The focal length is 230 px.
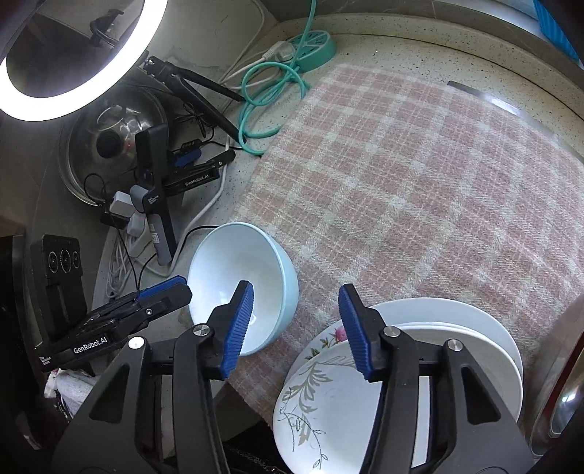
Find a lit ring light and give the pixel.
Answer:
[22,91]

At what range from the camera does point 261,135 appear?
1.050 ft

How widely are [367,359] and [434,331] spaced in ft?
0.19

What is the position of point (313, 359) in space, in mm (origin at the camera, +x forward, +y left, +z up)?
(124, -13, -80)

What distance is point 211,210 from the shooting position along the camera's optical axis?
0.34 metres

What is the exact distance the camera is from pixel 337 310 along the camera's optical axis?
183 millimetres

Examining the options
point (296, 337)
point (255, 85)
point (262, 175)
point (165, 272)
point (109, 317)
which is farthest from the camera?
point (165, 272)

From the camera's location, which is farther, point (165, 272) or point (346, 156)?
point (165, 272)

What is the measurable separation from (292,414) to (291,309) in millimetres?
87

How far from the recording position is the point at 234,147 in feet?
1.13

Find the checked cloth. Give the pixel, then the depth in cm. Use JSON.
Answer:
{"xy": [420, 182], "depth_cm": 16.9}

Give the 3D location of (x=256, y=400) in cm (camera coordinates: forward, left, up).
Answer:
(19.8, 4.1, -19.0)

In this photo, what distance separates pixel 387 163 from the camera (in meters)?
0.19

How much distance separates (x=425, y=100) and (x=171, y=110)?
0.52m

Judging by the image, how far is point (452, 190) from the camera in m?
0.15

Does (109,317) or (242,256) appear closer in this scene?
(109,317)

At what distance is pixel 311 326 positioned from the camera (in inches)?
7.48

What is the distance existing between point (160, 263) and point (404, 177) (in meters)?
0.38

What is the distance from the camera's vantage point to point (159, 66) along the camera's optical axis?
212mm
